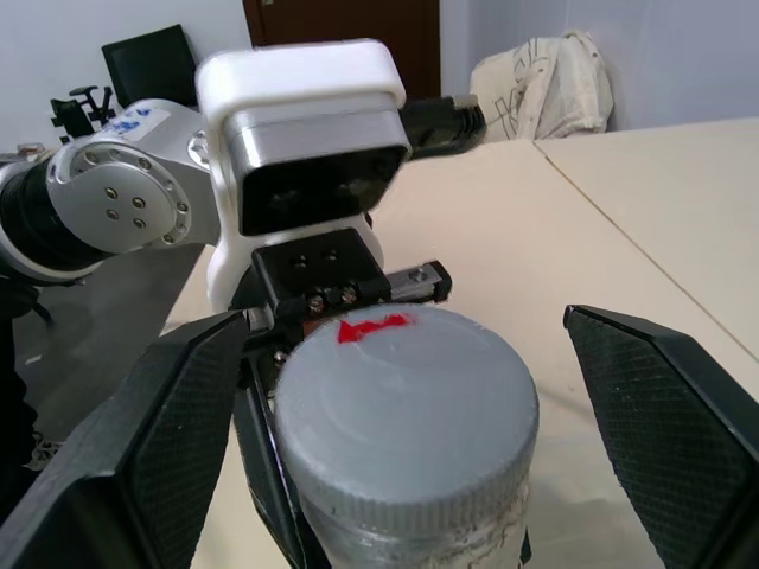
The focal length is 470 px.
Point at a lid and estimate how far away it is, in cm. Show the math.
Pixel: (399, 410)
Edges: (276, 419), (537, 419)
Span in the image = 537 − 276 = 261 px
Real span ≈ 4.0 cm
Depth = focal length × real span / span in the image = 470 × 4.0 / 261 = 7.2 cm
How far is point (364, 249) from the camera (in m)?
0.14
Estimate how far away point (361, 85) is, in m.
0.10
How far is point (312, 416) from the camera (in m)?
0.07
